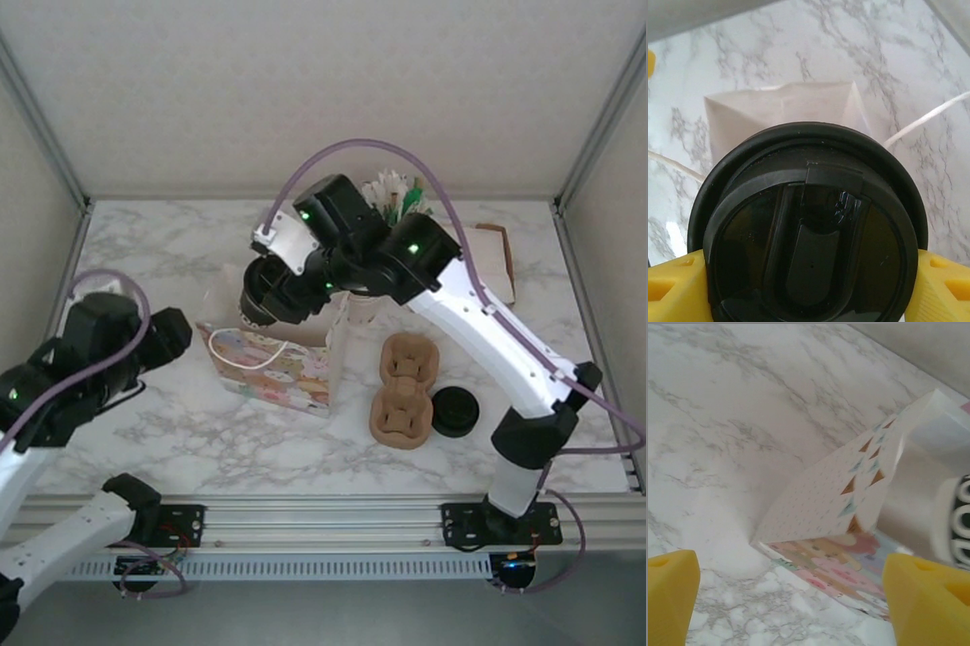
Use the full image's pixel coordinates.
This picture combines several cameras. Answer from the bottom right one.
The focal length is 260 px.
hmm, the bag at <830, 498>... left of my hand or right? Right
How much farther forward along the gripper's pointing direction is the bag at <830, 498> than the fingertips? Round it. About 10 cm
